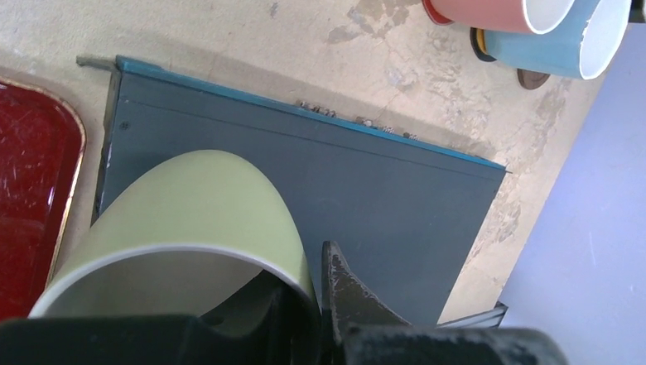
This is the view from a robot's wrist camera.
depth from camera for point <450, 84>
Options: 14.0 cm | 8.2 cm | 23.8 cm | 40.4 cm
40.4 cm
What depth does the camera see point <230, 245> at?
Options: 5.1 cm | 9.1 cm
9.1 cm
Checking: how far is point <89, 8> from my camera right now?
Options: 40.8 cm | 21.2 cm | 150.9 cm | 78.4 cm
21.2 cm
Report the depth value at point <543, 293>.
Options: 122.4 cm | 68.3 cm | 219.4 cm
68.3 cm
Pick the nearer of point <415, 78> and point <637, 225>.
Options: point <415, 78> | point <637, 225>
point <415, 78>
Depth to point <381, 7>, please.
Options: 31.7 cm | 65.6 cm
31.7 cm
